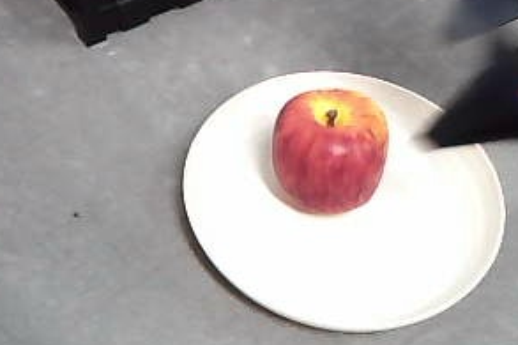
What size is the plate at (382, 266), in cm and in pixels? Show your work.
Physical size ≈ 19.9 cm
Opposite edges: (198, 130), (485, 273)
Size in pixels = √((485 - 198)² + (273 - 130)²) = 321 px
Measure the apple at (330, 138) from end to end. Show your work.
Physical size ≈ 7.5 cm
Opposite edges: (330, 89), (330, 213)
Size in pixels = 213 - 89 = 124 px
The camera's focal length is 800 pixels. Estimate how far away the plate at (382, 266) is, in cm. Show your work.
Distance from the camera = focal length · physical size / size in pixels = 800 · 19.9 / 321 = 49.6 cm
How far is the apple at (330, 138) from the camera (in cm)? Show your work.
Distance from the camera = focal length · physical size / size in pixels = 800 · 7.5 / 124 = 48.4 cm
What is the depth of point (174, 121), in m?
0.541
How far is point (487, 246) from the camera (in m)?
0.496
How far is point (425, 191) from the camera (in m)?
0.521
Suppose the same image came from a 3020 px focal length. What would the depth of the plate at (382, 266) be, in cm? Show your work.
Distance from the camera = focal length · physical size / size in pixels = 3020 · 19.9 / 321 = 187.2 cm
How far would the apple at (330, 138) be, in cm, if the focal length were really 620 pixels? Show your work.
Distance from the camera = focal length · physical size / size in pixels = 620 · 7.5 / 124 = 37.5 cm
